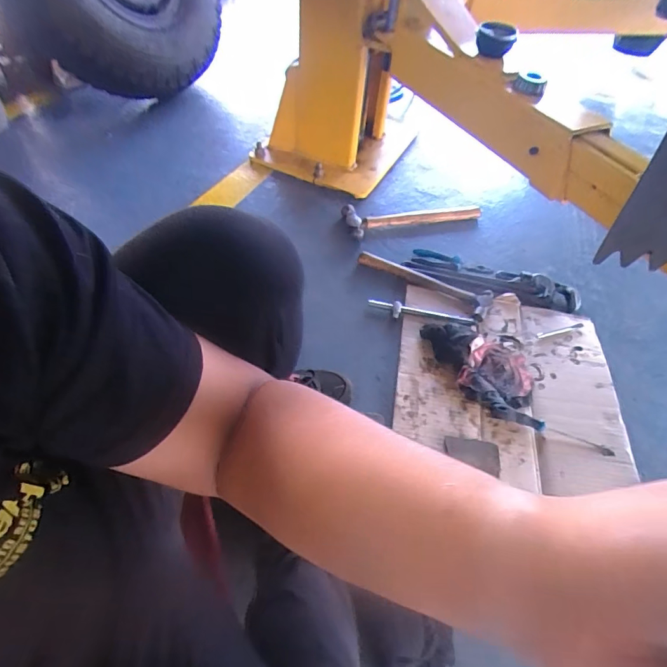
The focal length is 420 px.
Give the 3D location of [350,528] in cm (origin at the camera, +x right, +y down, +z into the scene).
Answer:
(0.9, 9.9, 21.2)

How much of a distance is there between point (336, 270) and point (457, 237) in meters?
0.35

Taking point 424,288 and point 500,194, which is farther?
point 500,194

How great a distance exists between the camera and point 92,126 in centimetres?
141.6

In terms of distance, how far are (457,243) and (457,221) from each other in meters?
0.10

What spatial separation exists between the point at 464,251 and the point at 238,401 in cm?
94.6

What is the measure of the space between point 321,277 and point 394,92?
3.372ft

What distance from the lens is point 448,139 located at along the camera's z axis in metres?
1.41

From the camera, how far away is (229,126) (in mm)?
1437

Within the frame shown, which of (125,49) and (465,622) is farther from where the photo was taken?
(125,49)

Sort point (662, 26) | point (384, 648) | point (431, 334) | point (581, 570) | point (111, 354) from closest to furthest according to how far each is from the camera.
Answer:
point (581, 570) < point (111, 354) < point (384, 648) < point (431, 334) < point (662, 26)

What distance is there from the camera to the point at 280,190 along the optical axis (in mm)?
1279

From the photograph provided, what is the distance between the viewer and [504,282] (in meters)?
1.02

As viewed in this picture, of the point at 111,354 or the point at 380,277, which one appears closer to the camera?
the point at 111,354

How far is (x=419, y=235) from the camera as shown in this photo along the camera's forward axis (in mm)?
1148

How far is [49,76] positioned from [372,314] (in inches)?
59.28

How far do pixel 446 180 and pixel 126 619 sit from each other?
133.4 cm

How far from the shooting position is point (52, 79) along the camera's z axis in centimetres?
149.8

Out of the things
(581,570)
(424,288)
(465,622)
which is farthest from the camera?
(424,288)

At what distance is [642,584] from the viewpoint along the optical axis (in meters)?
0.13

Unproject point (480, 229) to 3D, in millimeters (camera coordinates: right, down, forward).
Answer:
(414, -294, 1177)

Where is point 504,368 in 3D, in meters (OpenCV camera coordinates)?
(0.351, 0.072, 0.858)

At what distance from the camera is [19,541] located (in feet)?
0.80
